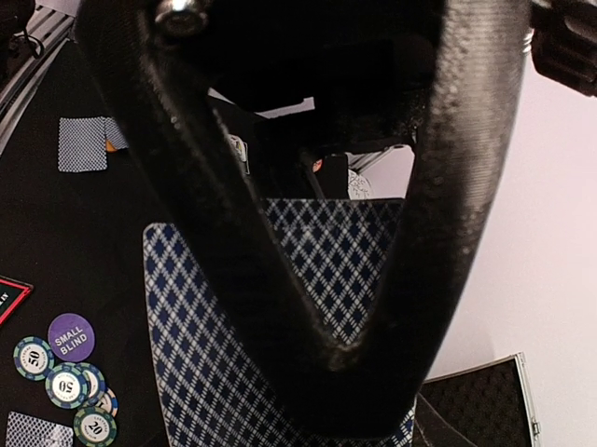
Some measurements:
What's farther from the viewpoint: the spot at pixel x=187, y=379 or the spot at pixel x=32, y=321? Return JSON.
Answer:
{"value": "spot at pixel x=32, y=321"}
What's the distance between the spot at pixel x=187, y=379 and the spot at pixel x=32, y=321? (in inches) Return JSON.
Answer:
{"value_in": 10.5}
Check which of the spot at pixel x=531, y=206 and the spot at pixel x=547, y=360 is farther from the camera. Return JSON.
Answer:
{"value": "spot at pixel x=531, y=206"}
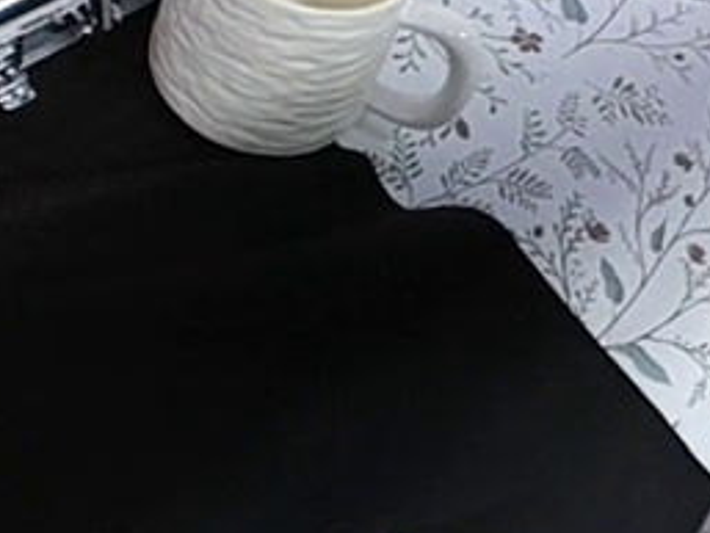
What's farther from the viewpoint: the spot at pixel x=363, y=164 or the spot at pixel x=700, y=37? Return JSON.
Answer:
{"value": "spot at pixel x=700, y=37"}
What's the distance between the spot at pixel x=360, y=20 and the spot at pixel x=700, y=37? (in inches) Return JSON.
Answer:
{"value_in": 11.3}
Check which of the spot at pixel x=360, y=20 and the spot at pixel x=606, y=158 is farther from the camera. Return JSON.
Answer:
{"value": "spot at pixel x=606, y=158"}
